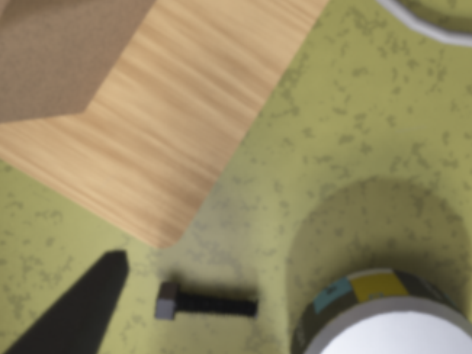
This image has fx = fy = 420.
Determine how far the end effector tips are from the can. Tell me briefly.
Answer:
About 0.087 metres from the can.
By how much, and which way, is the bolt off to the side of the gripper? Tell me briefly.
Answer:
0.040 metres left to line up with the bolt.
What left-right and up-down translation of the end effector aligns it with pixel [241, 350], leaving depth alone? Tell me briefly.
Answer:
About 0.022 metres left and 0.103 metres down.
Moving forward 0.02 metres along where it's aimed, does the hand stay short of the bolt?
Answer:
Yes.
